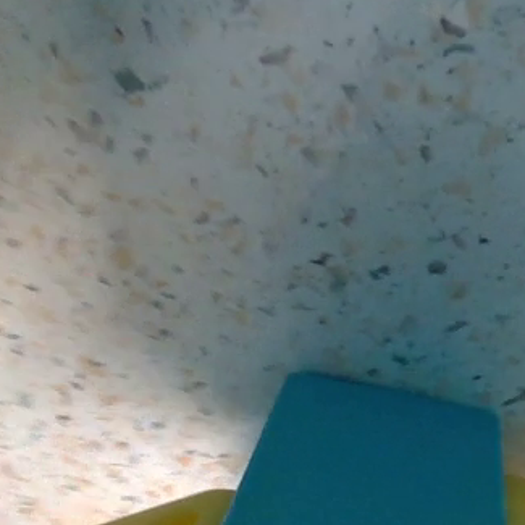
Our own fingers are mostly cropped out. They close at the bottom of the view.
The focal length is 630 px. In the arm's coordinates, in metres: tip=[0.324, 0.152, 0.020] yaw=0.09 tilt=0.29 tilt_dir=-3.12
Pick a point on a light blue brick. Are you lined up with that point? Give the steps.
Light blue brick: pixel (364, 509)
Going straight down, the gripper lands at: (369, 468)
Offset right in the picture ≈ 0.005 m
Offset up in the picture ≈ 0.016 m (measured in the arm's xy plane; from this camera angle, the point appears below the landing spot)
Picture right, in the arm's axes = (cos(yaw), sin(yaw)) = (cos(0.09), sin(0.09)) = (0.996, 0.090)
Picture up, in the arm's axes = (-sin(yaw), cos(yaw)) = (-0.090, 0.996)
Move = offset right · picture right + offset up · picture up = 0.005 · (0.996, 0.090) + 0.016 · (-0.090, 0.996) = (0.004, 0.016) m
Goal = tip + move = (0.324, 0.152) + (0.004, 0.016) = (0.328, 0.168) m
Length of the move = √(0.004² + 0.016²) = 0.016 m
Lined up (within 0.02 m)? 0.016 < 0.02, so yes
